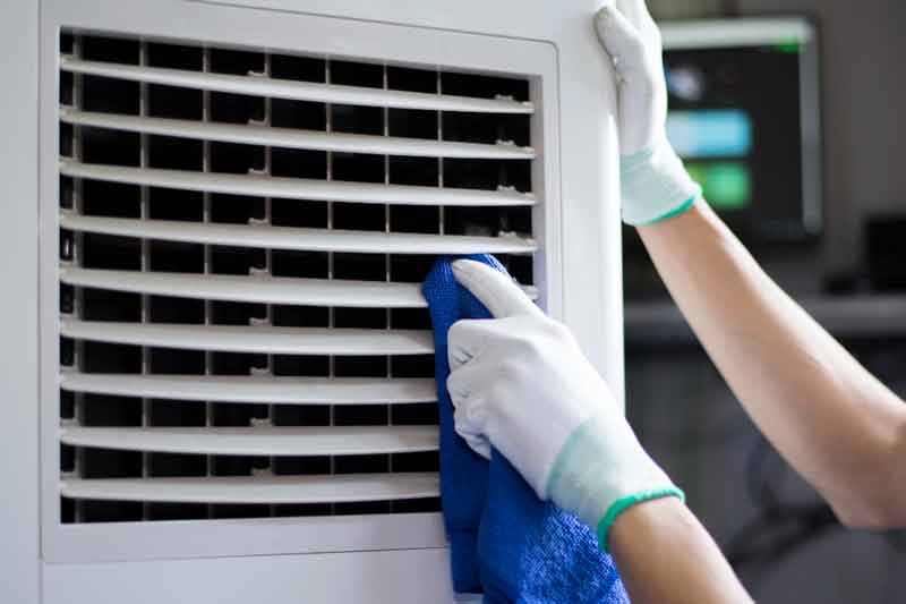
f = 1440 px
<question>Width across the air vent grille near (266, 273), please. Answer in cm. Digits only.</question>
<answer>33.8</answer>
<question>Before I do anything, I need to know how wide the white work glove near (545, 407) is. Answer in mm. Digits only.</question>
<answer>94</answer>
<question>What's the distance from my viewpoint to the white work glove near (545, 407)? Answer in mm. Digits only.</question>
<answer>976</answer>
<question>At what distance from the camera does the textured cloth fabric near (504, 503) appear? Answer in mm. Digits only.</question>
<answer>929</answer>
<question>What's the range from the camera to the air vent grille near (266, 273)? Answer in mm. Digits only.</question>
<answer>945</answer>
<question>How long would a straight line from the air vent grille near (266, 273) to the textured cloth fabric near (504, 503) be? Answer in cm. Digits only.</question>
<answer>21.5</answer>
